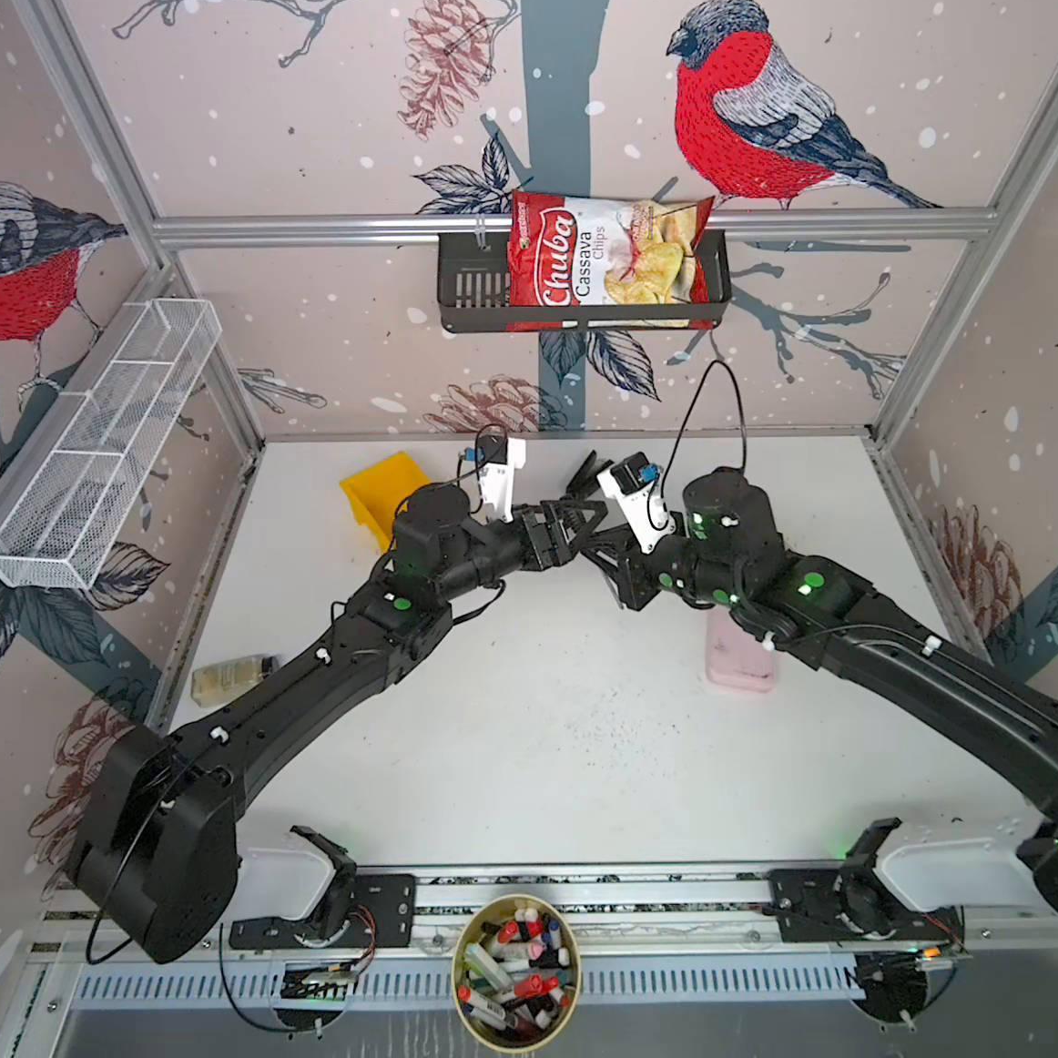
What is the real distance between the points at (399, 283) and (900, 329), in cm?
82.7
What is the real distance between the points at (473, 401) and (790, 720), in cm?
74.1
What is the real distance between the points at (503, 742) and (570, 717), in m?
0.096
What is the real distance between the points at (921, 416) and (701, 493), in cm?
83.3
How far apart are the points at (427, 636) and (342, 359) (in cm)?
69.7
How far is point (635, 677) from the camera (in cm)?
92.8
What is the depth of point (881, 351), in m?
1.148
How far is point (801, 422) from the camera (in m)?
1.262
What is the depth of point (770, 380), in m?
1.205
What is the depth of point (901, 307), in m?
1.073
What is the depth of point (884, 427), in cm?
123.5
